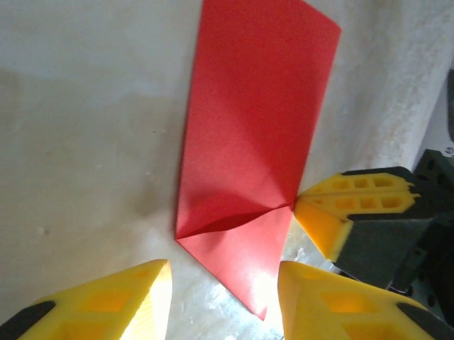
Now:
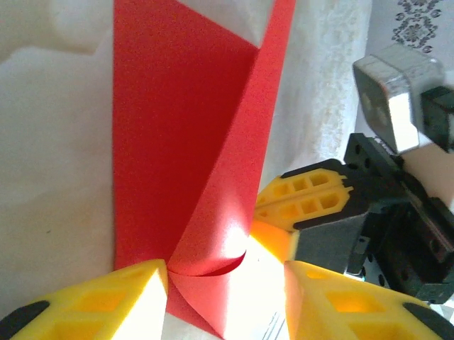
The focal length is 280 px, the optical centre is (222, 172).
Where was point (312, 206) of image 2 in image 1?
[371, 203]
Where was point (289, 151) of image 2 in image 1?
[349, 155]
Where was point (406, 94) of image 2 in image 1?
out of view
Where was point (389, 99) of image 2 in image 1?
out of view
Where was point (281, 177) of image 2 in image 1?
[342, 174]
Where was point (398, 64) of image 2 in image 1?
out of view
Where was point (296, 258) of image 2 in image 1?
[343, 246]
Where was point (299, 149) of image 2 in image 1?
[359, 157]
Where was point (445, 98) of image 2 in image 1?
out of view
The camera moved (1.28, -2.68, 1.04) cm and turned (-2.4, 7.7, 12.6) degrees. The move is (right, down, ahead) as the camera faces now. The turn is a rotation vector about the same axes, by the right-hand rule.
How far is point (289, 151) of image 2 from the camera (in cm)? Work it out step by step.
Same point in image 1: (349, 155)
Lens distortion: small
Without the rotation = (349, 155) rotated by (2.4, -7.7, -12.6) degrees = (299, 122)
Disparity in y = 122 - 151 = -29 px
Pixels from centre = 122 - 172 = -50 px
Depth = (focal length * move down - pixels from centre * move ahead) / disparity = (280 * (-2.68) - (-50) * 1.04) / (-29) = (-750.4 - (-52)) / (-29) = -698.4 / (-29) = 24.1 cm
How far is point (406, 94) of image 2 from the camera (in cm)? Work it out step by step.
Same point in image 1: out of view, so can't triangulate
Depth by eye: about 11.4 cm
